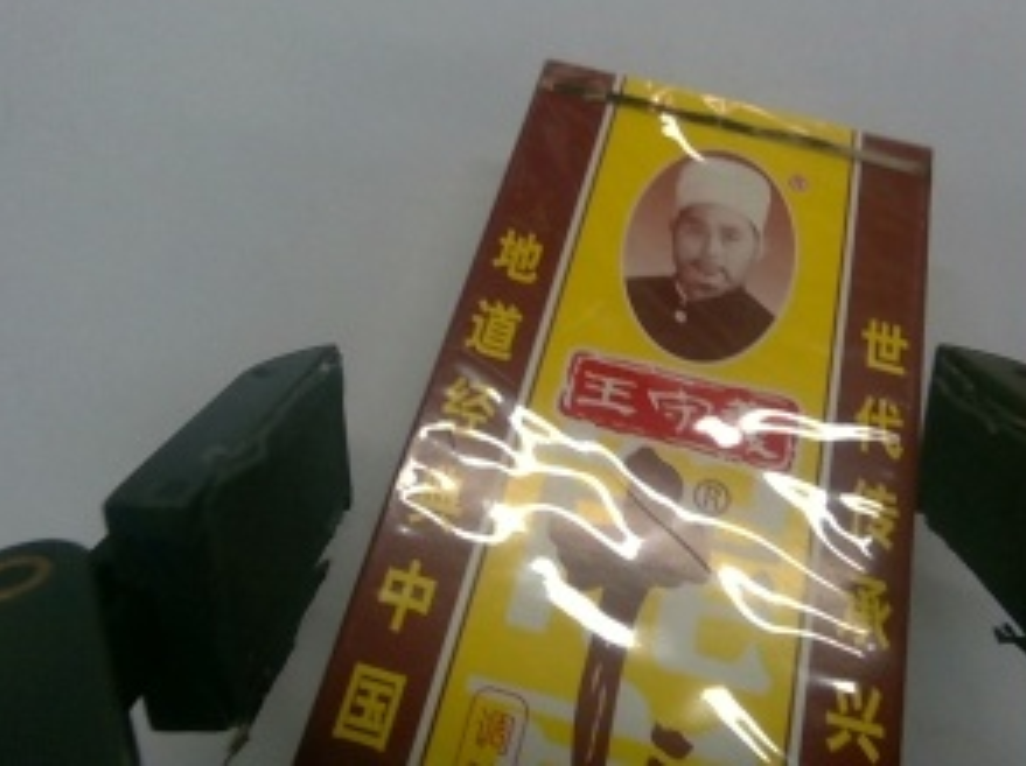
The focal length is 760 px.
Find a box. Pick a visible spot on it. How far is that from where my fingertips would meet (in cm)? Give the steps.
Where the fingertips would meet: at (626, 389), depth ≈ 11.2 cm
Box: at (632, 596), depth ≈ 8.2 cm
Ahead = object depth - fingertip depth = 8.2 - 11.2 = -3.0 cm
Right of the fingertips ≈ -0.2 cm
Down from the fingertips ≈ 2.0 cm
Distance = √(ahead² + right² + down²) = √((-3.0)² + (-0.2)² + 2.0²) = 3.6 cm
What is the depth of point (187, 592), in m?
0.06
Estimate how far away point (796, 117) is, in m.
0.11
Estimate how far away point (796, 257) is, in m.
0.10
